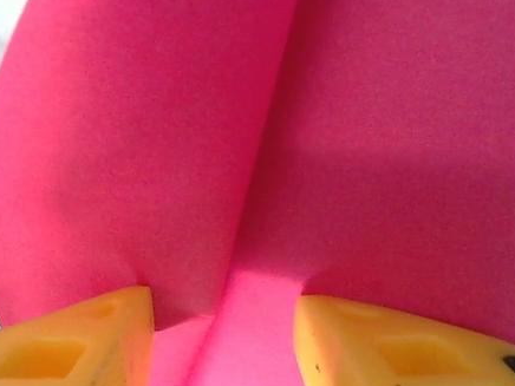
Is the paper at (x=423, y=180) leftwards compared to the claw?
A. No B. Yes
A
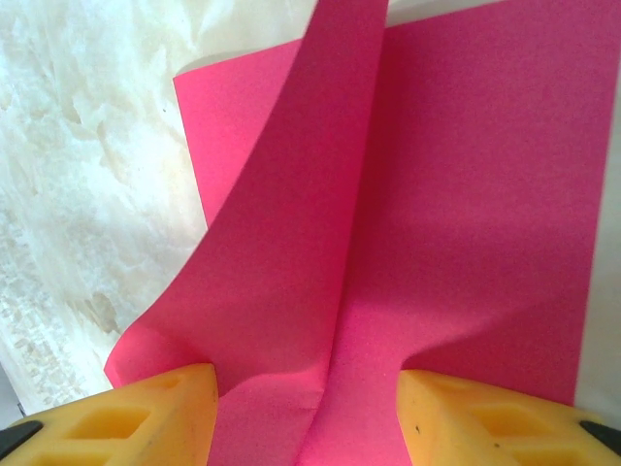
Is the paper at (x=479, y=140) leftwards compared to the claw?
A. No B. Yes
A
